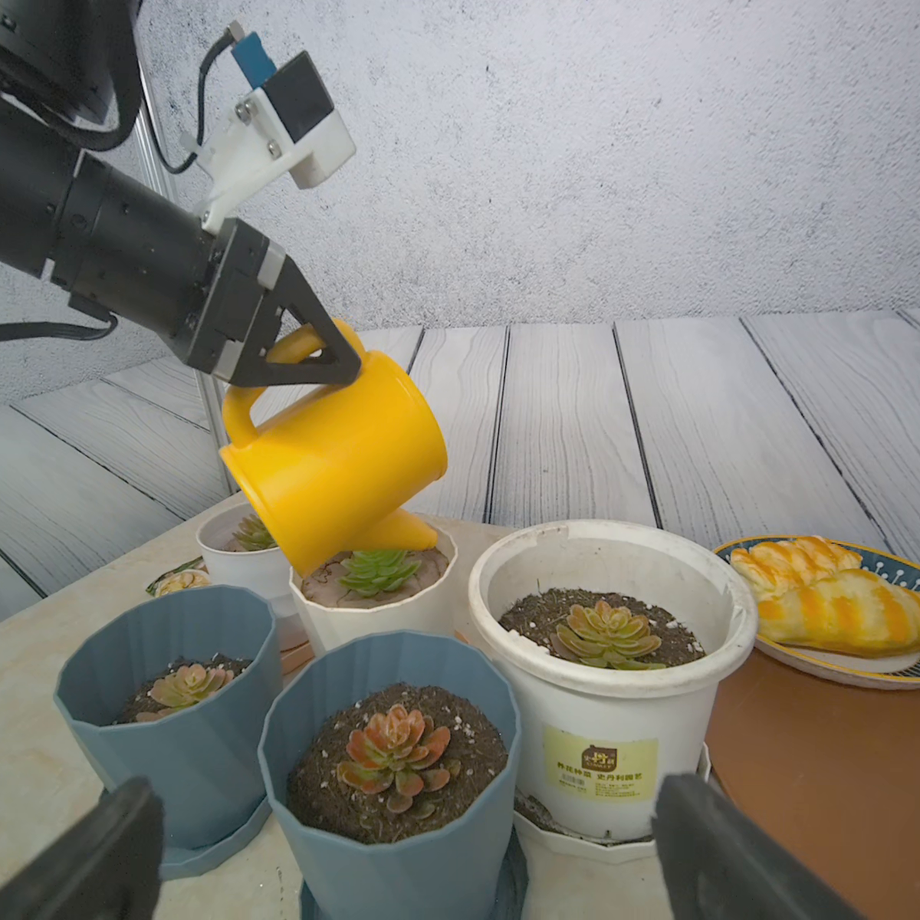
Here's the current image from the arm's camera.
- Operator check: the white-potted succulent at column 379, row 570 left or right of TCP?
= left
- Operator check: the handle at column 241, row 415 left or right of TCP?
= left
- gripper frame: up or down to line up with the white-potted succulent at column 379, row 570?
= down
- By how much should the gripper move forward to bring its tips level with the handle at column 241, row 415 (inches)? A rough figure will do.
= 9
